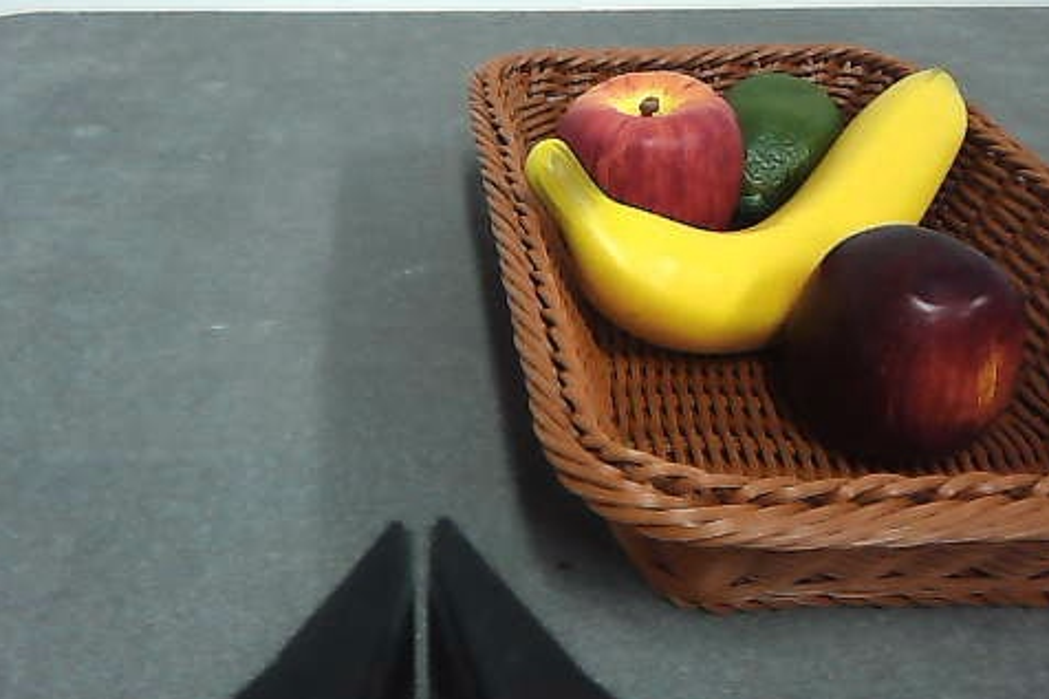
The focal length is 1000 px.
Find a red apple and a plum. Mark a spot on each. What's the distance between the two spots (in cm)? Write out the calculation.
Red apple: at (653, 146), depth: about 33.7 cm
Plum: at (906, 342), depth: about 26.7 cm
Difference in the image plane: about 8.2 cm
Depth difference = 33.7 - 26.7 = 7.0 cm
Distance = sqrt(difference in the image plane^2 + depth difference^2) = sqrt(8.2^2 + 7.0^2) = 10.8 cm
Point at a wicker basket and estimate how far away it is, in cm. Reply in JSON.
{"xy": [737, 495], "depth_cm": 21.0}
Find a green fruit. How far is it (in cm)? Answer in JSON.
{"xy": [781, 135], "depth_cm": 37.9}
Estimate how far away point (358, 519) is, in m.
0.286
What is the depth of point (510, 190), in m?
0.320
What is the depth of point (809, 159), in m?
0.377
